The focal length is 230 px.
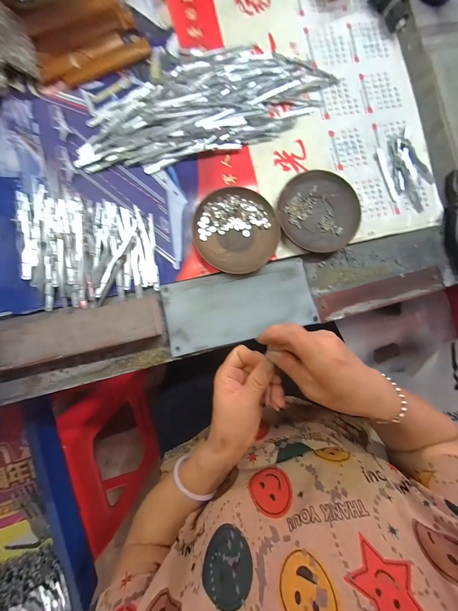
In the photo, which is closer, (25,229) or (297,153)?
(25,229)

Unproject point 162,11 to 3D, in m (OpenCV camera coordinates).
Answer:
(-0.096, -0.426, 0.329)

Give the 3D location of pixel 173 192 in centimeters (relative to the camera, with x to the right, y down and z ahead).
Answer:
(-7.6, -15.7, 31.5)

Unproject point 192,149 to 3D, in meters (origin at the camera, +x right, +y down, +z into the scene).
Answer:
(-0.050, -0.213, 0.310)

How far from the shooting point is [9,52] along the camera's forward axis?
0.277 m

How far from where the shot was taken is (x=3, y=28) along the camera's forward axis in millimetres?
266

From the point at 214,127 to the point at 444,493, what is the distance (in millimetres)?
493

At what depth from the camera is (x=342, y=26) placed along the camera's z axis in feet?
1.163

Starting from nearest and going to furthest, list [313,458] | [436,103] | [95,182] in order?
[313,458], [95,182], [436,103]

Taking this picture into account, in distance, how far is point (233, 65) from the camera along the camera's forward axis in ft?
1.028

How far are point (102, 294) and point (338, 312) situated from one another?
1.051 ft

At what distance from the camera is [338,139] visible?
34.4 centimetres

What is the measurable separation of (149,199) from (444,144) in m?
0.475

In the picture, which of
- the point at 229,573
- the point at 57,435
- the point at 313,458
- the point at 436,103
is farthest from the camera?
the point at 57,435

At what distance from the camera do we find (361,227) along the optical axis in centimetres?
33.0

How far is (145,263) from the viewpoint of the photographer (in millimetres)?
299

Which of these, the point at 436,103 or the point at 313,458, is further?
the point at 436,103

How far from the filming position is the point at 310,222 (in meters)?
0.324

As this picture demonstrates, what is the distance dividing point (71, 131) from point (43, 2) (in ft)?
0.435

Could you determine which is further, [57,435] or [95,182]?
[57,435]

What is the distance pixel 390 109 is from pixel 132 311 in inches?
19.41

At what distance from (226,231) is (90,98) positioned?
0.260 meters

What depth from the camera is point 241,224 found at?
31.2 centimetres
